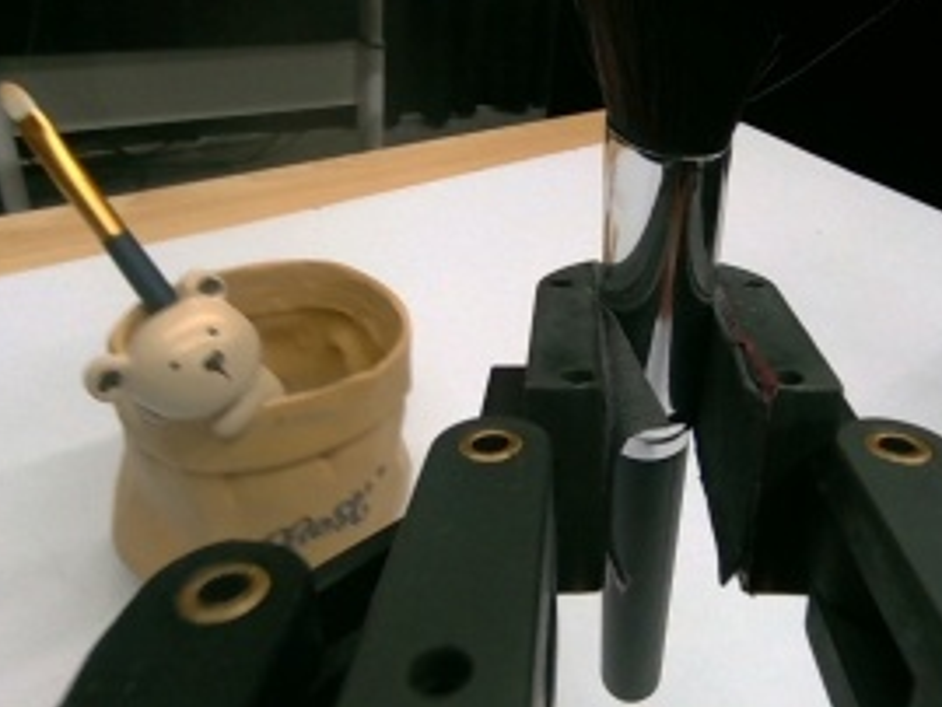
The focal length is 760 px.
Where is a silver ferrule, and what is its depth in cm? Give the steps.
Position in the image: (663, 190)
Endpoints: (604, 272), (712, 282)
Apparent size = √((712 - 604)² + (282 - 272)²) = 108 px
Actual size ≈ 1.3 cm
Distance = focal length · actual size / apparent size = 760 · 1.3 / 108 = 9.1 cm
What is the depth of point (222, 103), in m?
1.635
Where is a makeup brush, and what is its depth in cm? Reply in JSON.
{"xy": [117, 239], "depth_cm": 19.6}
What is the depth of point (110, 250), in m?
0.196
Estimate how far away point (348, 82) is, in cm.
181.1
